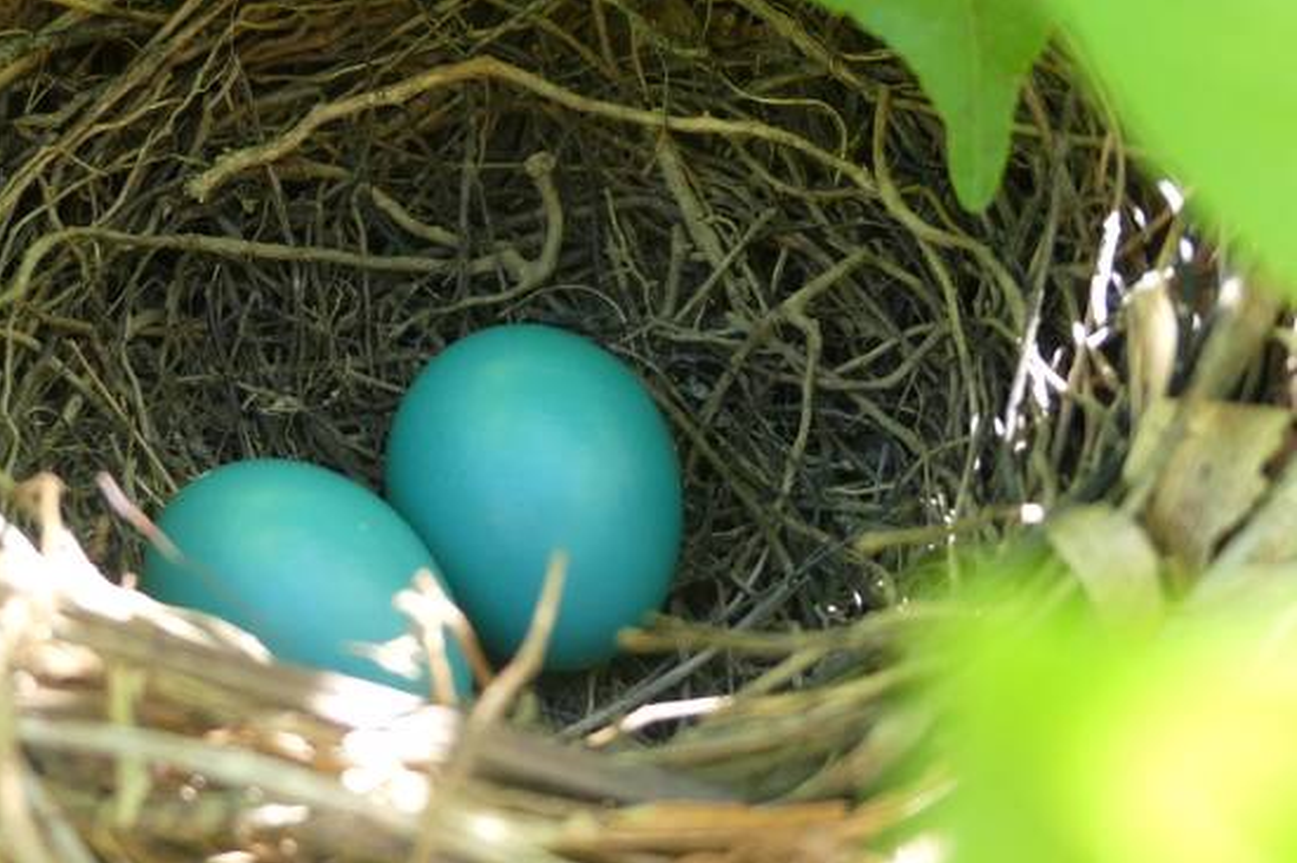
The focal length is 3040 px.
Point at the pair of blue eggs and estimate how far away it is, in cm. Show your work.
Position in the image: (446, 515)
Edge pixels: (154, 595), (677, 458)
Span in the image = √((677 - 154)² + (595 - 458)²) = 541 px
Physical span ≈ 4.4 cm
Depth = focal length · physical span / span in the image = 3040 · 4.4 / 541 = 24.7 cm
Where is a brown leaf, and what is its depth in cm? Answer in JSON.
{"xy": [1109, 557], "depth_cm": 19.4}
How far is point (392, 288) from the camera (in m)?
0.28
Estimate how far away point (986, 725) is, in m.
0.12
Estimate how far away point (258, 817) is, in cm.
18.3
